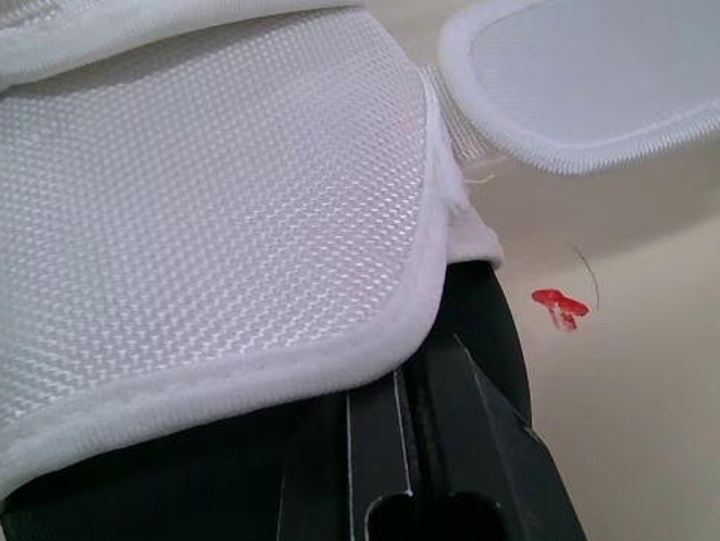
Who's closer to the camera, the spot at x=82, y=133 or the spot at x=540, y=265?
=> The spot at x=82, y=133 is nearer the lens.
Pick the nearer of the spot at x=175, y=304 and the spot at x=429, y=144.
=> The spot at x=175, y=304 sits closer.
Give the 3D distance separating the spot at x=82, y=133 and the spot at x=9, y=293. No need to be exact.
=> I get 3 centimetres.
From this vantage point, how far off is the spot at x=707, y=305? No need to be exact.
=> Somewhere near 12 centimetres.
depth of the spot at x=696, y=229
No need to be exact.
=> The camera is 14 centimetres from the spot at x=696, y=229.
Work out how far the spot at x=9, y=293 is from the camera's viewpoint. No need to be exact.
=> Roughly 7 centimetres.
